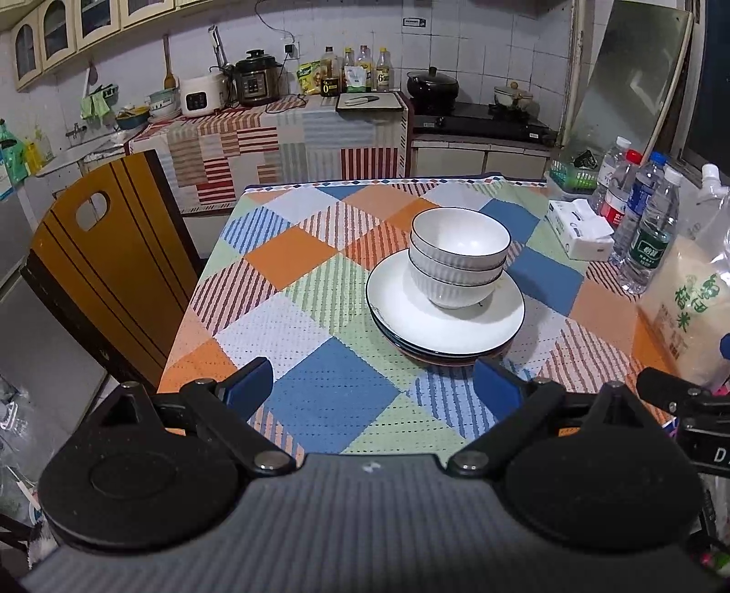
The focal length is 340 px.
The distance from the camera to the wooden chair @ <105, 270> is 48.7 cm.
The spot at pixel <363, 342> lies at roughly 42.6 cm from the camera.
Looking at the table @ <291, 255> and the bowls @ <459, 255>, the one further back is the table.
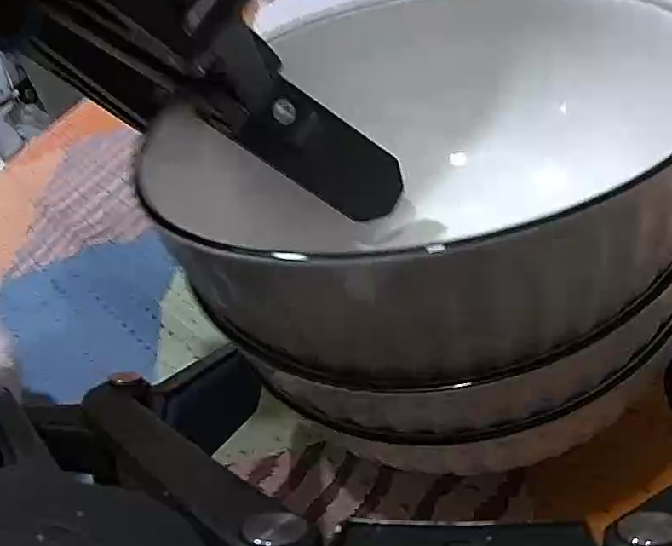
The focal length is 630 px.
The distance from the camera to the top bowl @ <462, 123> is 15.6 cm.
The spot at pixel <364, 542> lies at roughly 6.0 cm from the camera.
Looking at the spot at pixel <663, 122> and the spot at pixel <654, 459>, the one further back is the spot at pixel <654, 459>.
